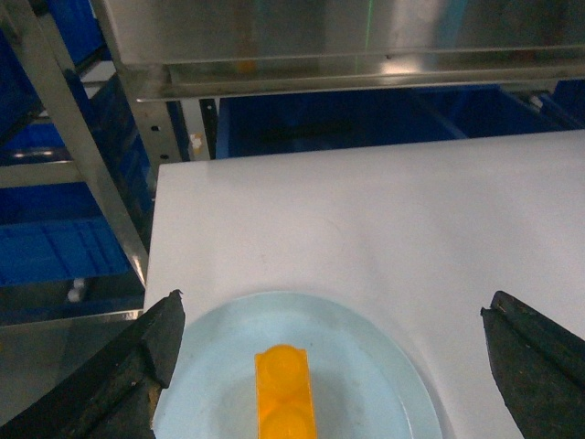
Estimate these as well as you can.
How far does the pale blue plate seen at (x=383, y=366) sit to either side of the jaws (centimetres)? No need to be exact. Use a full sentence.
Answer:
The side offset from the fingertips to the pale blue plate seen at (x=383, y=366) works out to 5cm to the right.
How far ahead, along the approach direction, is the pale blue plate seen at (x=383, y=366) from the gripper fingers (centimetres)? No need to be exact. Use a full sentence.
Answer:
To be level with the pale blue plate seen at (x=383, y=366), the gripper must still advance 9cm.
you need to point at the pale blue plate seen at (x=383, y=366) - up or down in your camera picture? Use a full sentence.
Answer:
For the fingers to point right at the pale blue plate seen at (x=383, y=366), the wrist-cam view says move down.
